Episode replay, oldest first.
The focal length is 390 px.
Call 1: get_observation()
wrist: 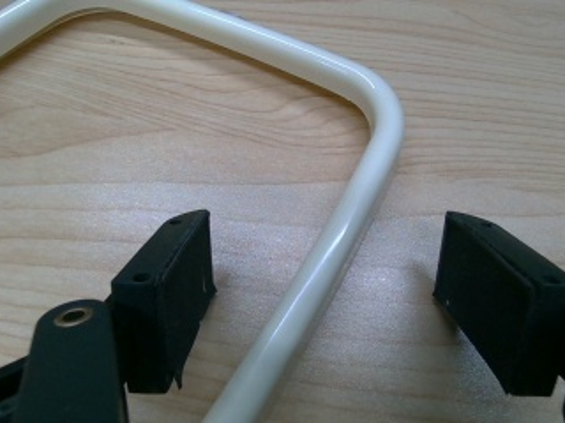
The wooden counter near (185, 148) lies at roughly 0.13 m from the camera.
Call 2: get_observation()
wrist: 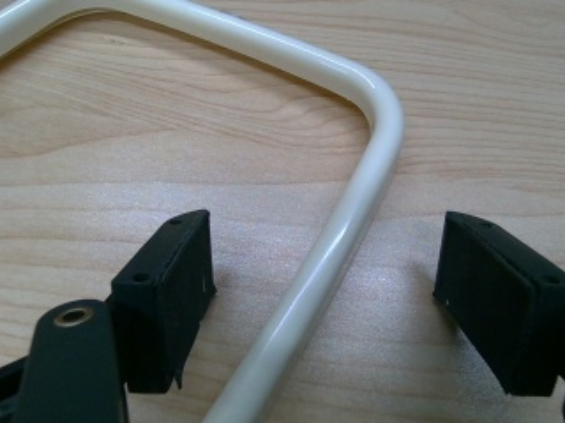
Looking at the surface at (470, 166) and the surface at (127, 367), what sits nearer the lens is the surface at (127, 367).
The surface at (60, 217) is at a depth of 0.12 m.
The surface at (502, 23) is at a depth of 0.16 m.
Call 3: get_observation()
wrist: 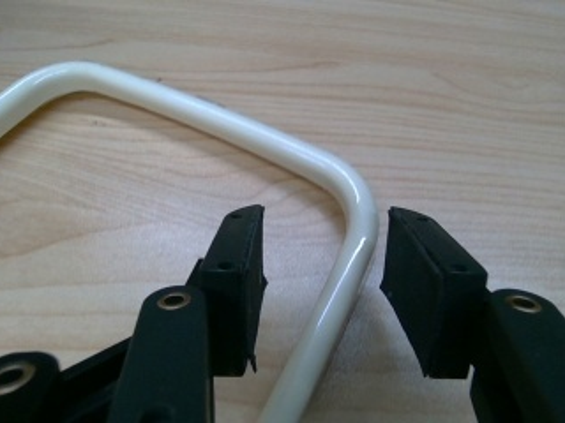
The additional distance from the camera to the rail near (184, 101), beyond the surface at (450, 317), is 0.08 m.
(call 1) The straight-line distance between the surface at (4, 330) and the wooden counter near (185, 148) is 0.07 m.
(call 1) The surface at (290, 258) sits 0.11 m from the camera.
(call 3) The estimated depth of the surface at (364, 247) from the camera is 0.11 m.
